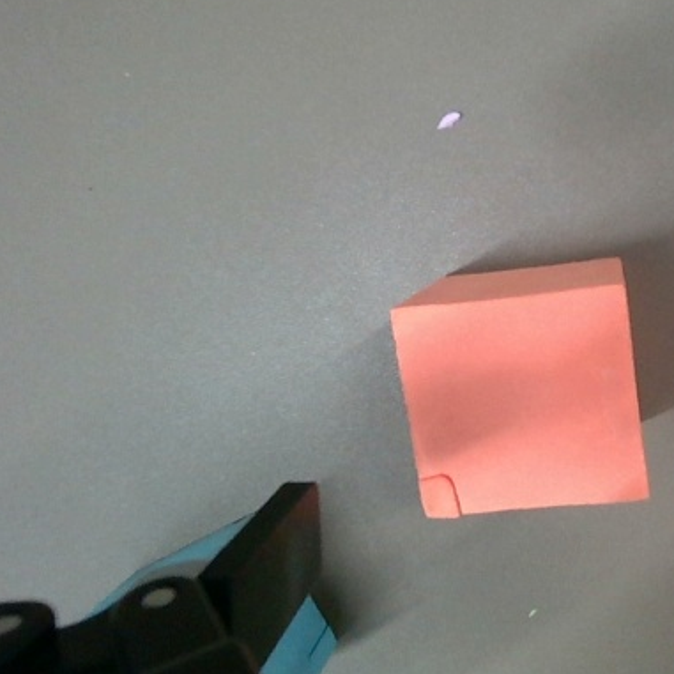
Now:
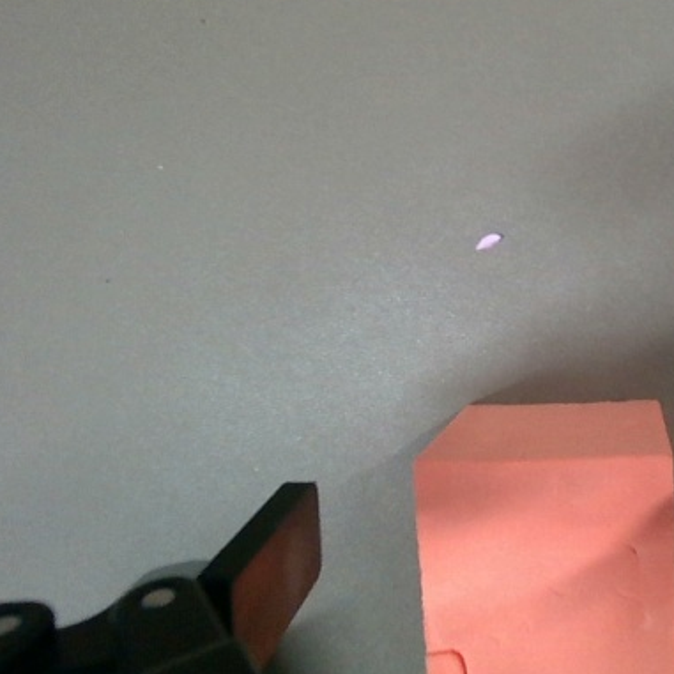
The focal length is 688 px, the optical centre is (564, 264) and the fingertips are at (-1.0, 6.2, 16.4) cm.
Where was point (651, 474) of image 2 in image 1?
[606, 304]
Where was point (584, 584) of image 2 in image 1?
[554, 404]
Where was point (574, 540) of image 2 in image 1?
[542, 367]
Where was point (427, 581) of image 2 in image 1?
[413, 416]
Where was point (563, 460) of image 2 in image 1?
[527, 297]
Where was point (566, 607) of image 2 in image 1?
[540, 426]
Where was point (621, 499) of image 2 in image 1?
[581, 327]
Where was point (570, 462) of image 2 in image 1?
[534, 298]
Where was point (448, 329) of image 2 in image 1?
[418, 208]
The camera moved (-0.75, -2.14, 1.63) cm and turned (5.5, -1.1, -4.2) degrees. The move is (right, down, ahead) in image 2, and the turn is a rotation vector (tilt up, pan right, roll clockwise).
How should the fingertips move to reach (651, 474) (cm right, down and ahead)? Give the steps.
In image 1: (606, 304)
Lens distortion: small
With the camera's turn undone = (606, 304) rotated by (-5.5, 1.1, 4.2) degrees = (614, 374)
Shift in y = 374 − 474 = -100 px
Pixels from centre = 374 − 264 = 110 px
Depth = (focal length × move down − pixels from centre × move ahead) / shift = (688 × (-2.14) − 110 × 1.63) / (-100) = (-1472.32 − 179.3) / (-100) = -1651.62 / (-100) = 16.5 cm
Right of the camera = (x − centre x) × depth / focal length = (651 − 564) × 16.5 / 688 = 2.1 cm
Down from the camera = (y − centre y) × depth / focal length = (474 − 264) × 16.5 / 688 = 5.0 cm
From the fingertips = (right, down, depth) − fingertips = (2.1, 5.0, 16.5) − (-1.0, 6.2, 16.4) = (3.1, -1.2, 0.1) cm
Would the fingertips close on that exact spot? maybe
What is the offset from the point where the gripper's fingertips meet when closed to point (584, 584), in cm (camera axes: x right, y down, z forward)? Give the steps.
In image 1: (554, 404)
Lens distortion: small
With the camera's turn undone = (554, 404) rotated by (-5.5, 1.1, 4.2) degrees = (554, 474)
Shift in y = 474 − 584 = -110 px
Pixels from centre = 474 − 264 = 210 px
Depth = (focal length × move down − pixels from centre × move ahead) / shift = (688 × (-2.14) − 210 × 1.63) / (-110) = (-1472.32 − 342.3) / (-110) = -1814.62 / (-110) = 16.5 cm
Right of the camera = (x − centre x) × depth / focal length = (584 − 564) × 16.5 / 688 = 0.5 cm
Down from the camera = (y − centre y) × depth / focal length = (584 − 264) × 16.5 / 688 = 7.7 cm
From the fingertips = (right, down, depth) − fingertips = (0.5, 7.7, 16.5) − (-1.0, 6.2, 16.4) = (1.5, 1.5, 0.1) cm
Would the fingertips close on that exact spot? maybe
